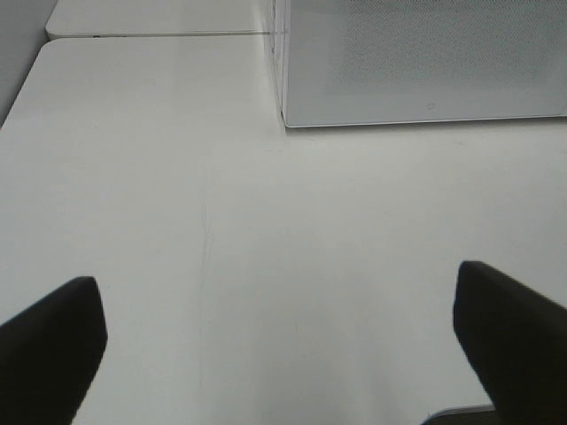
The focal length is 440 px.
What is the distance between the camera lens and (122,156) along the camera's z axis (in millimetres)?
519

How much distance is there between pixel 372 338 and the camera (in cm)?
37.2

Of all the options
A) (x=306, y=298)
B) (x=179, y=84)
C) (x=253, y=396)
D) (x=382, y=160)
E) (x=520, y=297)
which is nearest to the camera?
(x=520, y=297)

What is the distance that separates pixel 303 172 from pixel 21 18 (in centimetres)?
48.4

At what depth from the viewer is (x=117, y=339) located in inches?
14.52

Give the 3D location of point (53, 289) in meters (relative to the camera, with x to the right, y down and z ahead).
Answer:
(-0.207, 0.087, 0.400)

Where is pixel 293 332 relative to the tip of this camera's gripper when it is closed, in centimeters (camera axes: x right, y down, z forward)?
(1.0, 8.7, 25.3)

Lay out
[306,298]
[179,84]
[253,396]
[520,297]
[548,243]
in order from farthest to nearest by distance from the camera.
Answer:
[179,84] → [548,243] → [306,298] → [253,396] → [520,297]

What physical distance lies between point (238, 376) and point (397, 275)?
171mm

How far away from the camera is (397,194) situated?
48.0cm

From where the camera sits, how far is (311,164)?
0.512 metres

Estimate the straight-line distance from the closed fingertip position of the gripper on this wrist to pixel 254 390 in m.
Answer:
0.254

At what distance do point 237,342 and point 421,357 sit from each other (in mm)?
152

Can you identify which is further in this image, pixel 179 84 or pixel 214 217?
pixel 179 84

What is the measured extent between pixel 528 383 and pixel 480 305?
0.068 feet

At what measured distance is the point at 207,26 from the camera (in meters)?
0.733

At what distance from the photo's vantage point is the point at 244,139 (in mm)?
542

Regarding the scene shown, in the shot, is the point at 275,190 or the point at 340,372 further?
the point at 275,190

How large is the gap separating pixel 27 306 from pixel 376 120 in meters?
0.419

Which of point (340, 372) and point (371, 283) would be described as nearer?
point (340, 372)

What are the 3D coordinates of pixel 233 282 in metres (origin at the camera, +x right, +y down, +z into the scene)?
(-0.045, 0.083, 0.406)

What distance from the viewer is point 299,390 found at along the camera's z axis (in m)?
0.342

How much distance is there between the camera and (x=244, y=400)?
337mm

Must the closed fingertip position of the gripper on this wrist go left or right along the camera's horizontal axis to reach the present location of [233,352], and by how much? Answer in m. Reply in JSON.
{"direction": "left", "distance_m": 0.040}

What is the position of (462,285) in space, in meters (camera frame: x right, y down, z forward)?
(0.048, 0.025, 0.117)

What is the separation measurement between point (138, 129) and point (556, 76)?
0.507m

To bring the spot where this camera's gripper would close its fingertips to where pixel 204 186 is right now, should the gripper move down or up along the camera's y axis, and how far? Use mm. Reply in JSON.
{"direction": "up", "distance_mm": 39}
